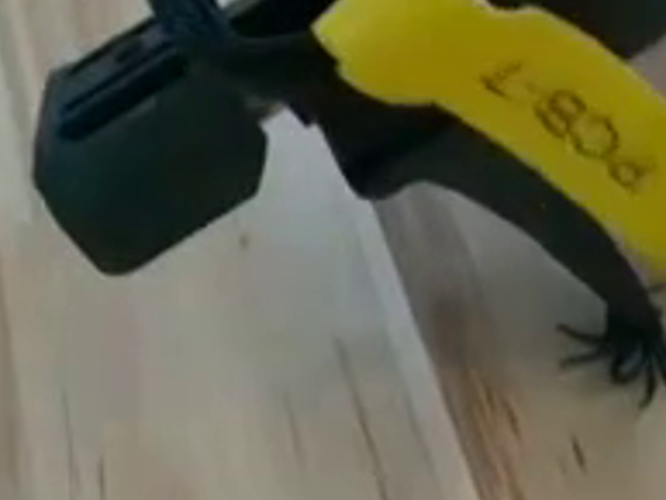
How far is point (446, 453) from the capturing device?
22.6 cm

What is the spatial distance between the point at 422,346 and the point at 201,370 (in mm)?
49

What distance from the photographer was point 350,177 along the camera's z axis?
20.1 centimetres

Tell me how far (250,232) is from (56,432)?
0.062m

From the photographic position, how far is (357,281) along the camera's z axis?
0.840ft

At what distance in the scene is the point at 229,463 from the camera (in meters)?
0.240

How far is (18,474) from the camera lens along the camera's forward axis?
0.254m

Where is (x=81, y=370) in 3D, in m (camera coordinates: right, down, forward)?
(-0.055, 0.028, 0.265)

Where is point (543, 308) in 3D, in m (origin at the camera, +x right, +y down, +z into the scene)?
(0.045, 0.012, 0.238)

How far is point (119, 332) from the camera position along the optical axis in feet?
0.878

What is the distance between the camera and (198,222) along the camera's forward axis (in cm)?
19.6

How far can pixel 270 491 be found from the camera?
0.234 meters

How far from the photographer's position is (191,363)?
25.7 cm

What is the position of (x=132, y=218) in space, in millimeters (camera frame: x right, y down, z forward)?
(-31, -4, 194)

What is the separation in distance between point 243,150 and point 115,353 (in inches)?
3.53
